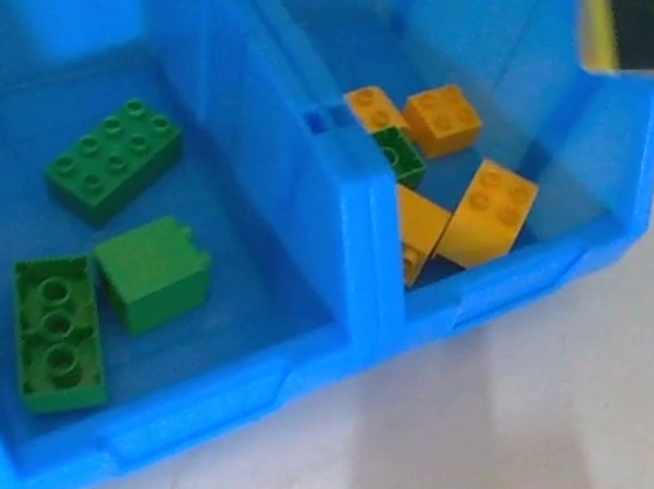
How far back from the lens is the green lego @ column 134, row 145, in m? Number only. 0.346
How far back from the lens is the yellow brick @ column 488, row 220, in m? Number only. 0.344
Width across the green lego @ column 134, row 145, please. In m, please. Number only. 0.034
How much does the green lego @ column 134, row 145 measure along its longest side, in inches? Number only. 2.6
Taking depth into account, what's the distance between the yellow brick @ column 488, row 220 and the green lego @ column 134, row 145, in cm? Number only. 17.4
